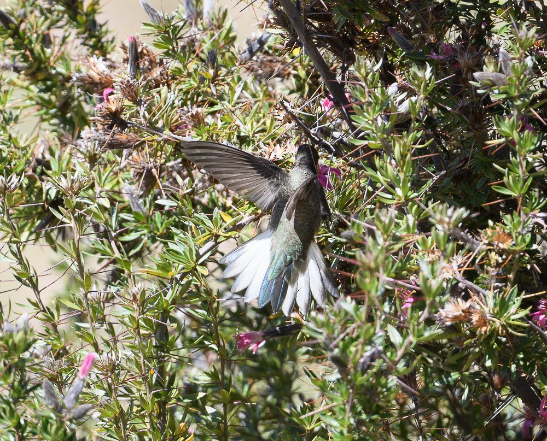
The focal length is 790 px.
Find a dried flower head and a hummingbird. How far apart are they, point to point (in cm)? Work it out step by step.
Dried flower head: pixel (110, 138), depth ≈ 48.7 cm
Hummingbird: pixel (286, 231), depth ≈ 54.3 cm
Offset in the image plane ≈ 12.3 cm
Depth offset = 54.3 - 48.7 = 5.6 cm
Distance = sqrt(offset in the image plane^2 + depth offset^2) = sqrt(12.3^2 + 5.6^2) = 13.5 cm
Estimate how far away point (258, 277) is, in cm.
53.6
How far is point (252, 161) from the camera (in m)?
0.492
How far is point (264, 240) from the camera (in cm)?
56.2
